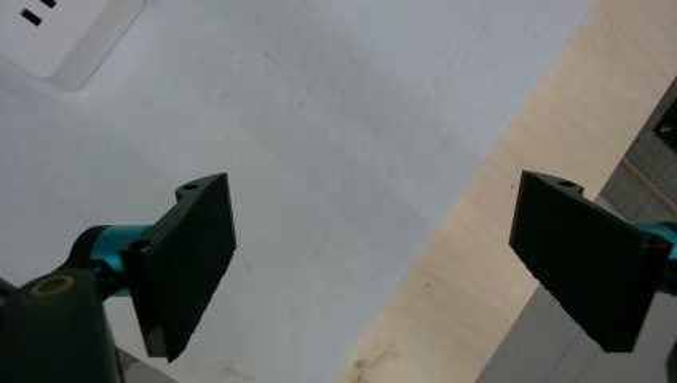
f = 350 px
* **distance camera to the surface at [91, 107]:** 0.24 meters.
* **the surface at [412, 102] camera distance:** 0.27 meters.
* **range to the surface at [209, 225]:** 0.09 meters.
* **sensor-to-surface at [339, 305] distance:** 0.27 meters.
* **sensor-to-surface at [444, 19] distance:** 0.28 meters.
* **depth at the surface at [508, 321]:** 0.31 meters.
